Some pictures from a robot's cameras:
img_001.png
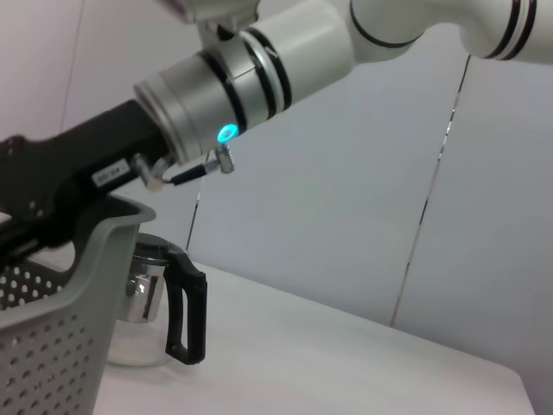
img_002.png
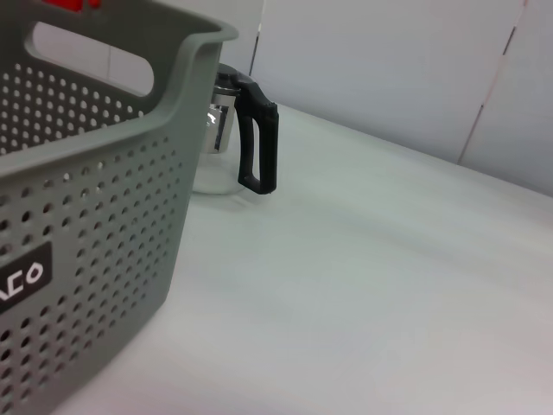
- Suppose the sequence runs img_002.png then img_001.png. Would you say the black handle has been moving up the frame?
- no
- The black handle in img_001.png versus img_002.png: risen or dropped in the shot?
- dropped
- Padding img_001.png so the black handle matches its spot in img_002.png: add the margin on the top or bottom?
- bottom
